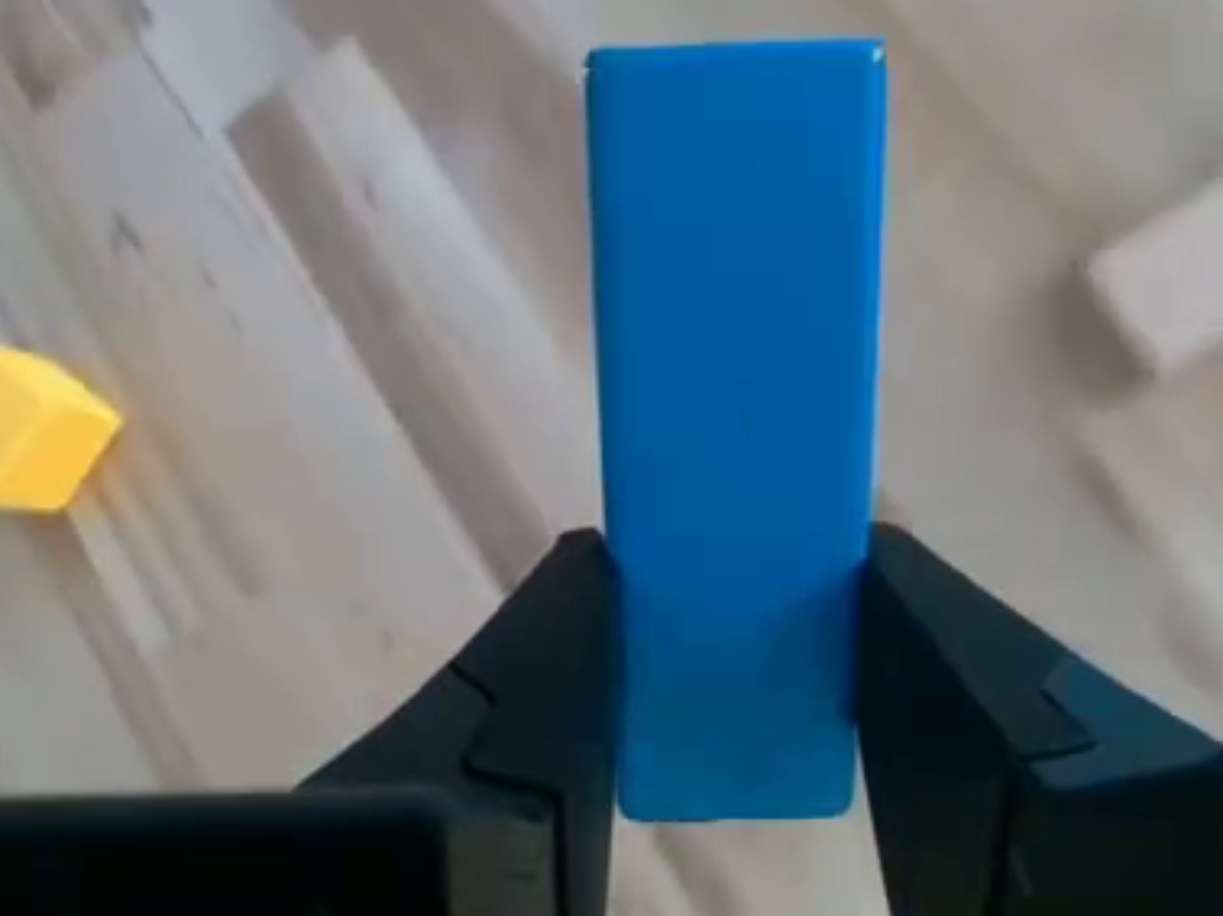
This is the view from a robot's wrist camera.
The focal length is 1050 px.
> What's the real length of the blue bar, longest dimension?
6.9 centimeters
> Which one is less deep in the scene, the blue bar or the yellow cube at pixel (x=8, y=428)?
the blue bar
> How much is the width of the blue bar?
2.3 centimeters
